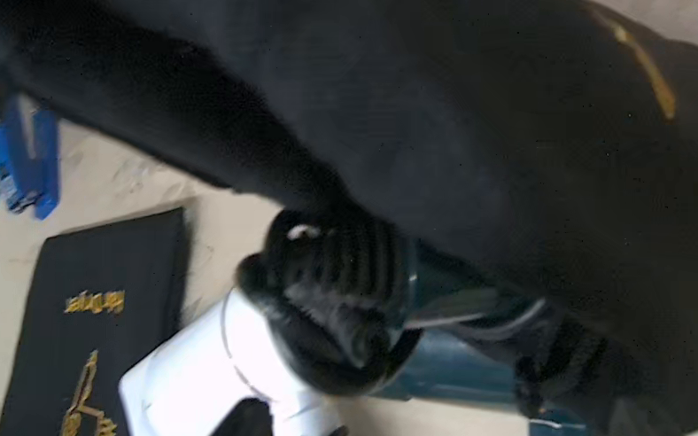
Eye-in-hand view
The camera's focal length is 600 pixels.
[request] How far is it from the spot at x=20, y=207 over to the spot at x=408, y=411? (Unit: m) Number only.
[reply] 0.458
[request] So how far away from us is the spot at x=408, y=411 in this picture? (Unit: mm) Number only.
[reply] 338
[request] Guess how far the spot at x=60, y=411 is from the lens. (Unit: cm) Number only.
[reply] 53.6
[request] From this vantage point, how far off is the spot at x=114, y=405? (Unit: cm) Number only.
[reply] 49.5
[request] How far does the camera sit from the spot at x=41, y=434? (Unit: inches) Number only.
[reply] 21.4
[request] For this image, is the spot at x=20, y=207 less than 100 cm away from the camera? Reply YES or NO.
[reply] YES
